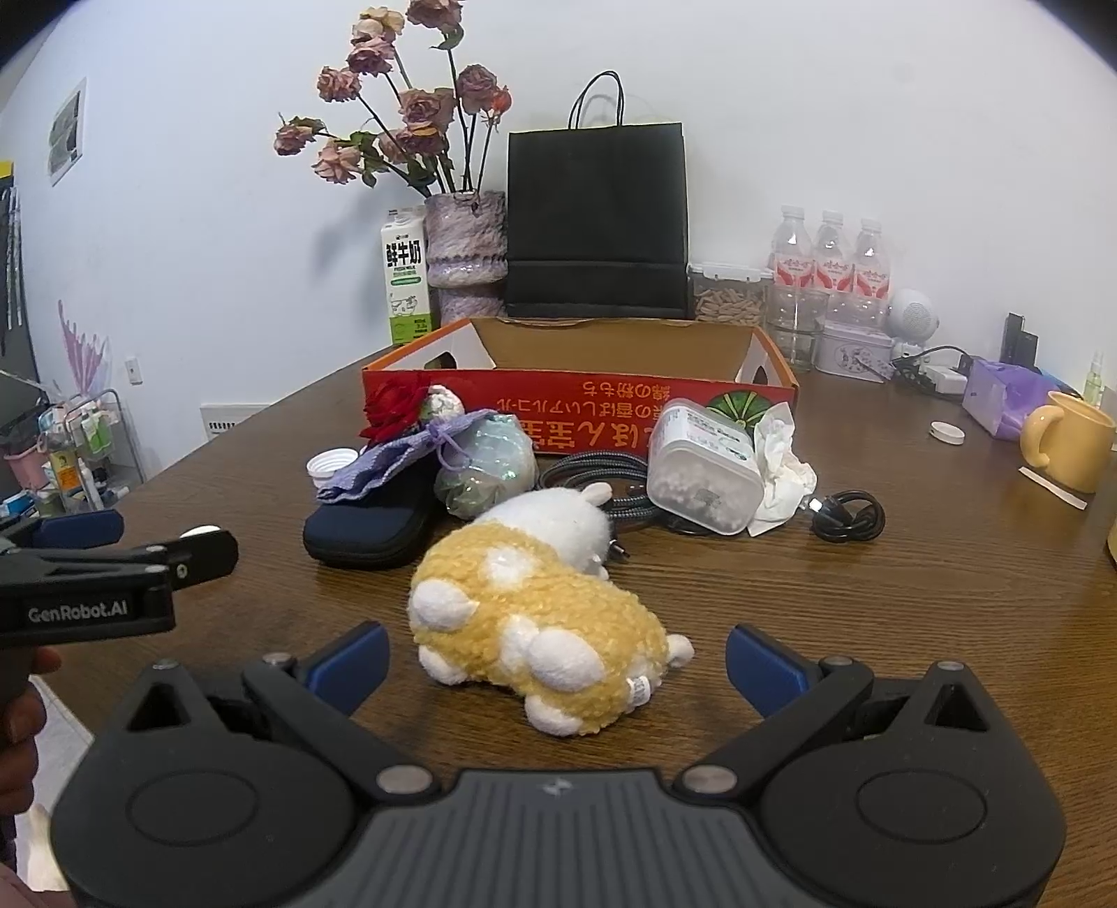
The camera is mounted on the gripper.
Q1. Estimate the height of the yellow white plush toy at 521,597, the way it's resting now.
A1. Approximately 5.9 cm.

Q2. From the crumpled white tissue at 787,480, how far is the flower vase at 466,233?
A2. Approximately 59.9 cm.

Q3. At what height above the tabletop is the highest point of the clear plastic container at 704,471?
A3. Approximately 5.9 cm.

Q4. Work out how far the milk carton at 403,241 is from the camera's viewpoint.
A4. Approximately 72.8 cm.

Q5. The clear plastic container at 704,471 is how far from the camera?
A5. Approximately 27.4 cm.

